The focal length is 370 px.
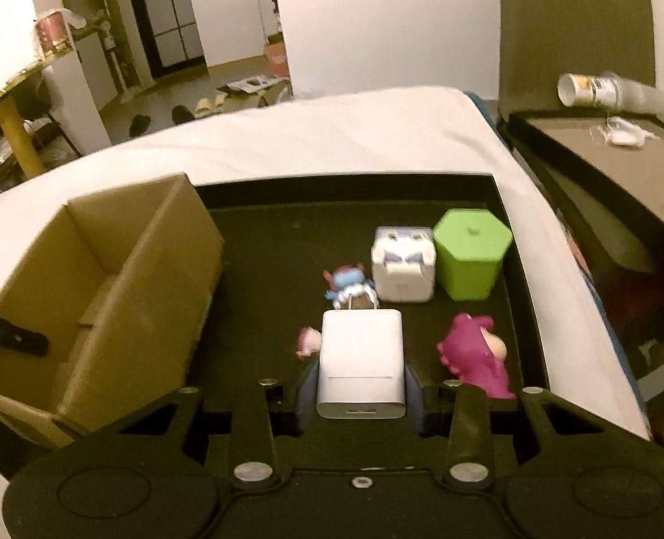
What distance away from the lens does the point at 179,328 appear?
23.0 centimetres

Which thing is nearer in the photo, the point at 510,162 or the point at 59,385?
the point at 59,385

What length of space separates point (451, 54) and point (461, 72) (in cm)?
10.0

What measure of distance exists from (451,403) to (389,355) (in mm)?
40

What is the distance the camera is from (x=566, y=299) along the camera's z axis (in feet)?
0.779

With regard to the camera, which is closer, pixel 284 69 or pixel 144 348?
pixel 144 348

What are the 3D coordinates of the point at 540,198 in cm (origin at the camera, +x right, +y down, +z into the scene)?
(20.2, -7.1, 31.4)

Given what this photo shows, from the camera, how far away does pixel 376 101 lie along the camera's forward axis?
0.531m

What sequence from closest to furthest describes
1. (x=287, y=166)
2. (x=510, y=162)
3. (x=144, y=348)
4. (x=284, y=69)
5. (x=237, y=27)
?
(x=144, y=348) < (x=510, y=162) < (x=287, y=166) < (x=284, y=69) < (x=237, y=27)

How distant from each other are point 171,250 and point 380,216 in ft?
0.647

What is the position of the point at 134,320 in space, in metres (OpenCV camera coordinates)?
(-0.114, 0.028, 0.189)

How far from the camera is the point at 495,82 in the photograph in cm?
137.6

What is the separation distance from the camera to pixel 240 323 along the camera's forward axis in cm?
28.7

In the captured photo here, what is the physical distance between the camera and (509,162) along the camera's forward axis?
362 mm

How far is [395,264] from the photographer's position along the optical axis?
253 mm

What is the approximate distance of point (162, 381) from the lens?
0.672 feet

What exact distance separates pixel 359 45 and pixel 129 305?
4.803 feet
